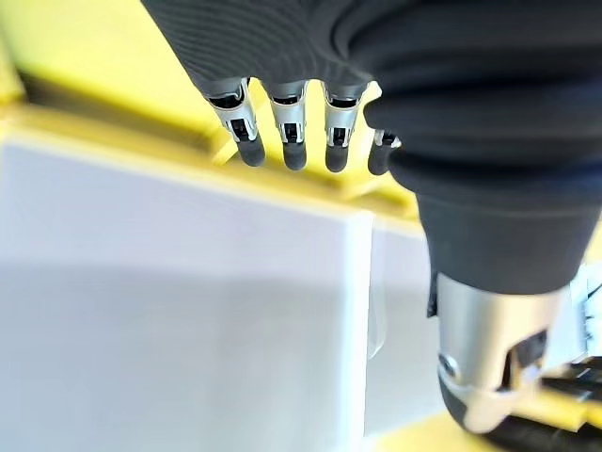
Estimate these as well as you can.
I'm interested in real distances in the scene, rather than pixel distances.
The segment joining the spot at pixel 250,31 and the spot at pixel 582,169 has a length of 7.2 centimetres.
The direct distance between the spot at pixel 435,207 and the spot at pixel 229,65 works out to 6.7 centimetres.
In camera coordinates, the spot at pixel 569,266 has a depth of 6.9 centimetres.
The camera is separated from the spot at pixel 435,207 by 7.1 centimetres.
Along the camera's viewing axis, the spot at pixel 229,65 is 8.1 centimetres out.
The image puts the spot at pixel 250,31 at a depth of 6.7 centimetres.
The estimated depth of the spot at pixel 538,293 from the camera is 7.4 centimetres.
